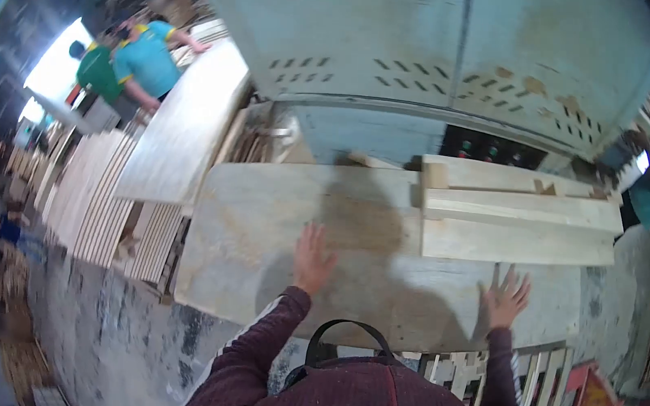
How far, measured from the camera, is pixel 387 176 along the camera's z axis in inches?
27.31

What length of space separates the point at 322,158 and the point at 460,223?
607 mm

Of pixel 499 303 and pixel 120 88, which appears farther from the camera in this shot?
pixel 120 88

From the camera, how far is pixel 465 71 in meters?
0.411

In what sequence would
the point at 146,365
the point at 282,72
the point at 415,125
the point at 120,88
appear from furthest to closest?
the point at 120,88, the point at 146,365, the point at 415,125, the point at 282,72

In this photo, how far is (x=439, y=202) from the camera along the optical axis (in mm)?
488

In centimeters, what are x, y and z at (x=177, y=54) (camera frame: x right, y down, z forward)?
(-195.9, -201.8, 248.6)

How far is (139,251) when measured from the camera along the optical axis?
1.244 metres

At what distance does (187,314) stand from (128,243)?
64.7 centimetres

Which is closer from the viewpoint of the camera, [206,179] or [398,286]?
[398,286]

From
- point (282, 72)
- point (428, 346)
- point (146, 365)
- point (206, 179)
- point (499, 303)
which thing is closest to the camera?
point (499, 303)

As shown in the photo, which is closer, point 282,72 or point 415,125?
point 282,72

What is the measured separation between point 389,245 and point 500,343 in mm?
363

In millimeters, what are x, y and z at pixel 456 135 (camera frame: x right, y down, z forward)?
(395, -205, 661)

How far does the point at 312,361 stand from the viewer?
0.392 metres

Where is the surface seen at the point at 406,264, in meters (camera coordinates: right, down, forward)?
(0.199, 0.149, 0.573)

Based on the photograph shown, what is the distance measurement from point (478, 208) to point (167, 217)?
5.524 feet

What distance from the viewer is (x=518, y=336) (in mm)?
446

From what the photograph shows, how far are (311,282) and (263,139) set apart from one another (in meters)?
1.368

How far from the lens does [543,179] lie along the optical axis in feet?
1.911

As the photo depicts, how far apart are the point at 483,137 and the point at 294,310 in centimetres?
70.0

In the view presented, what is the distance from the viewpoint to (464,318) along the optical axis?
0.491m

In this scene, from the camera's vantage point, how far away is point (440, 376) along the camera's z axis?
0.920m
